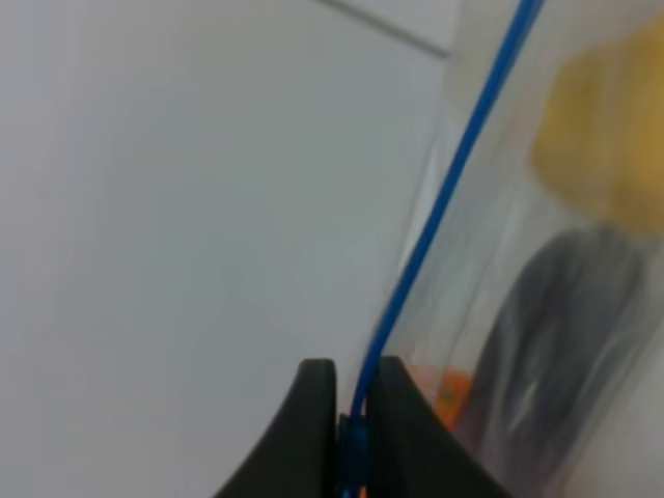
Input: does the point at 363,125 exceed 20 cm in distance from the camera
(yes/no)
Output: Yes.
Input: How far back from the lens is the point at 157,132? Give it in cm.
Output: Its depth is about 35.7 cm.
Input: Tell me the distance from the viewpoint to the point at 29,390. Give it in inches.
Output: Somewhere near 13.2 in.
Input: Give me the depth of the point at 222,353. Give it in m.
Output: 0.350 m, roughly.
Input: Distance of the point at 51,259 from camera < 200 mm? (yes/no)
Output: No.
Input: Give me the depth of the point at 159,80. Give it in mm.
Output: About 360 mm from the camera.
